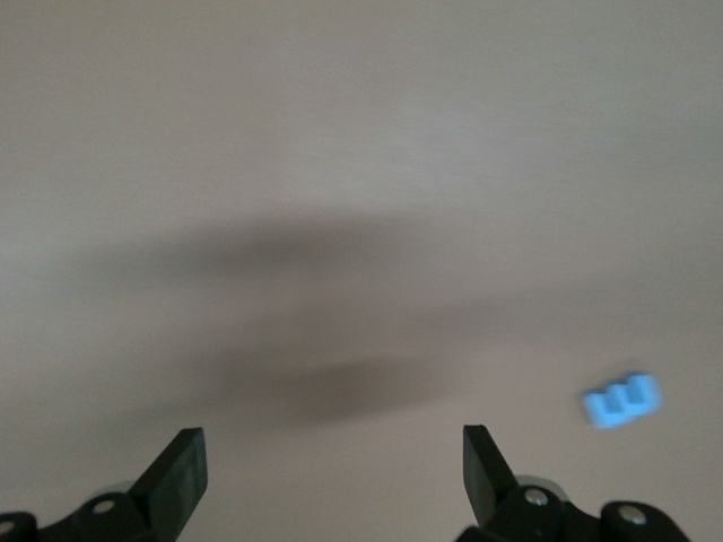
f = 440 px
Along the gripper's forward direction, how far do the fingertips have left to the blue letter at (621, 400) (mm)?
About 92 millimeters.
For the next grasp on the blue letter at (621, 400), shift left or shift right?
I'm going with right.
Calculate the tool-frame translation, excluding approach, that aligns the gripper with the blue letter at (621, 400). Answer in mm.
It's 166 millimeters to the right and 28 millimeters down in the gripper's frame.
